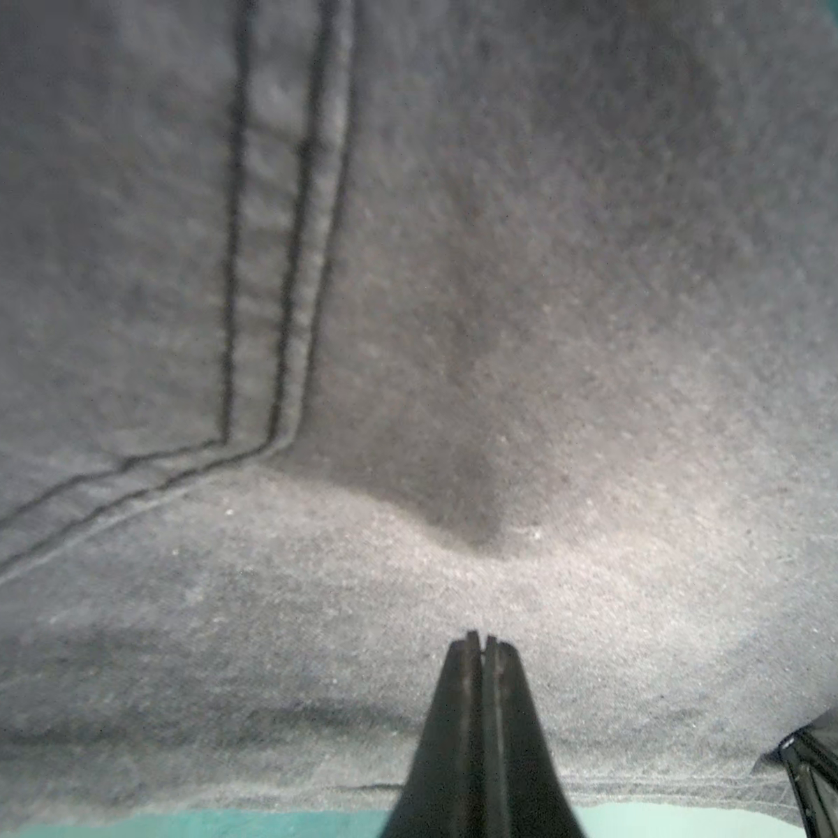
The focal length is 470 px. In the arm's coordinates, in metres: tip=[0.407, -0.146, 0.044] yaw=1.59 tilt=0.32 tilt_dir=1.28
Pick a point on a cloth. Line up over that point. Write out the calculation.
Cloth: at (547, 291)
Going straight down, the gripper lands at: (455, 563)
Offset right in the image: about 0.019 m
Offset up in the image: about 0.065 m
Image right, in the arm's axes = (cos(yaw), sin(yaw)) = (cos(1.59), sin(1.59)) = (-0.019, 1.000)
Image up, in the arm's axes = (-sin(yaw), cos(yaw)) = (-1.000, -0.019)
Move = offset right * image right + offset up * image up = 0.019 * (-0.019, 1.000) + 0.065 * (-1.000, -0.019) = (-0.065, 0.018) m
Target = tip + move = (0.407, -0.146) + (-0.065, 0.018) = (0.342, -0.128) m
Length of the move = sqrt((-0.065)^2 + 0.018^2) = 0.067 m
Lined up before the move (within 0.02 m)? 0.067 >= 0.02, so no
